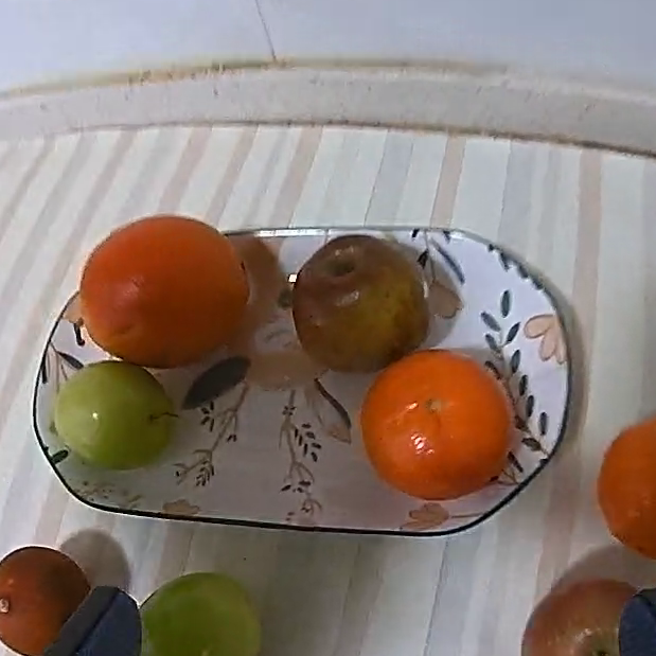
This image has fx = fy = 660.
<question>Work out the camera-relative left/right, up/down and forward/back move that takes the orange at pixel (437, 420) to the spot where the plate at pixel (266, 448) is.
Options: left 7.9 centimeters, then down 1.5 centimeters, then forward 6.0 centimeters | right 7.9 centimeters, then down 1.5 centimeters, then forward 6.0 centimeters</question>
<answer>left 7.9 centimeters, then down 1.5 centimeters, then forward 6.0 centimeters</answer>
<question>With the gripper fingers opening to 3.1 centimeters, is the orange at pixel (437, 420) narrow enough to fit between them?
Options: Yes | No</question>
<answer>No</answer>
